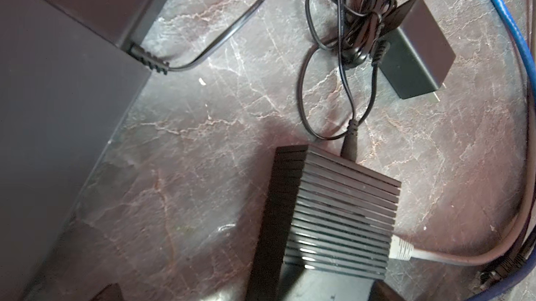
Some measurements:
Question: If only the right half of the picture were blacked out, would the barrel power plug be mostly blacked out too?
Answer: yes

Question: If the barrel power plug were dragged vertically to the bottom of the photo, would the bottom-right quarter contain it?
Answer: yes

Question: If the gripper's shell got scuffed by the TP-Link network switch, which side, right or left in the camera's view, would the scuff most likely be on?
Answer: right

